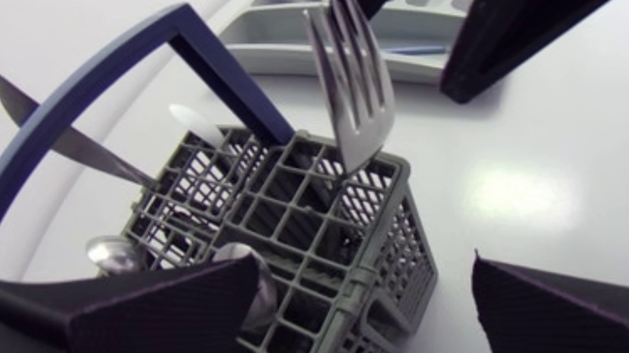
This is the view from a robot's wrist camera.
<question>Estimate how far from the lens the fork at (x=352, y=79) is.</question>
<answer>Somewhere near 10.4 centimeters.</answer>
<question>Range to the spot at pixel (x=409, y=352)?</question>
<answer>About 21.7 centimeters.</answer>
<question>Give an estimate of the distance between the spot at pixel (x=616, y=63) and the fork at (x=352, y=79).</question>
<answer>32.9 centimeters</answer>
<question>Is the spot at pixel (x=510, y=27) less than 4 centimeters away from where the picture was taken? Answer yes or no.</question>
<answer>no</answer>
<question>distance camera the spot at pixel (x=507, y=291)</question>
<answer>Estimated at 7.5 centimeters.</answer>
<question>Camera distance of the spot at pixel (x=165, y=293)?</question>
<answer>Around 6.6 centimeters.</answer>
